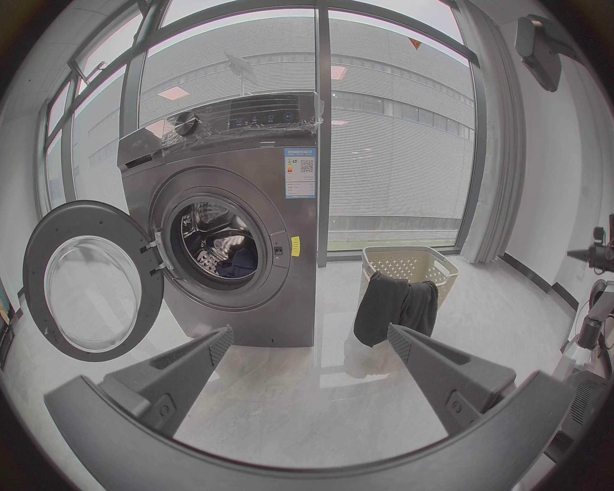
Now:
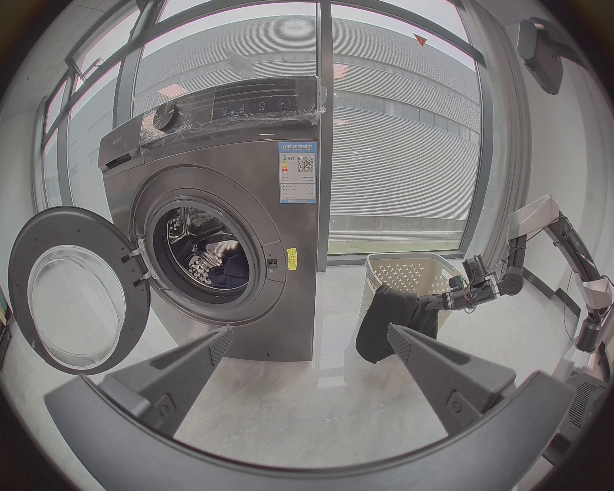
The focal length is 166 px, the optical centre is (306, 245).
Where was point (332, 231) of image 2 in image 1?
[333, 231]
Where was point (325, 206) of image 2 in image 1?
[324, 204]
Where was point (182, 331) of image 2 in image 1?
[190, 322]
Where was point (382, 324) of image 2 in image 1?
[377, 311]
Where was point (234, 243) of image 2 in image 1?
[240, 238]
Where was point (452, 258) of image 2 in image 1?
[449, 254]
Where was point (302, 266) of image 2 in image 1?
[304, 255]
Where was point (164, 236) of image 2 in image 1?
[179, 230]
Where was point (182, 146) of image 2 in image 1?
[201, 150]
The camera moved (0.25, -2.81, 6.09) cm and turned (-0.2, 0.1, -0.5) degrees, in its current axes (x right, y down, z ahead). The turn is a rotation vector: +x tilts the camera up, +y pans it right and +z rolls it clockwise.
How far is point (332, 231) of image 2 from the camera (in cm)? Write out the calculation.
In image 1: (333, 231)
Lens distortion: small
With the camera's turn undone = (333, 231) rotated by (0.2, -0.1, 0.5) degrees = (333, 231)
Parallax in x = 333 - 332 = 1 px, too small to triangulate
Depth by eye ≈ 118.2 cm
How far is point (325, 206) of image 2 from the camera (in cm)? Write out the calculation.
In image 1: (324, 204)
Lens distortion: small
With the camera's turn undone = (324, 204) rotated by (0.2, -0.1, 0.5) degrees = (324, 204)
Parallax in y = 204 - 206 = -2 px, too small to triangulate
Depth by eye ≈ 95.0 cm
